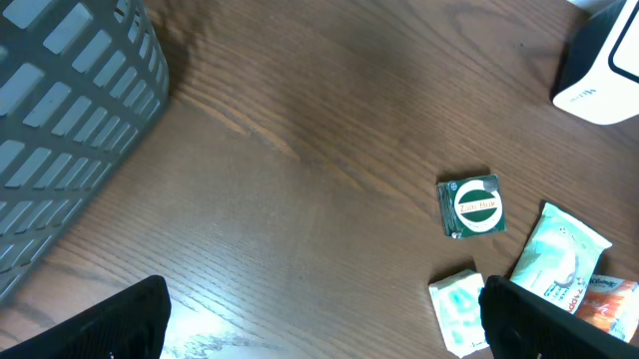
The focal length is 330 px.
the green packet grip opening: 6 cm
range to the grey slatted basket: 18 cm
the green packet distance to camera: 34 cm
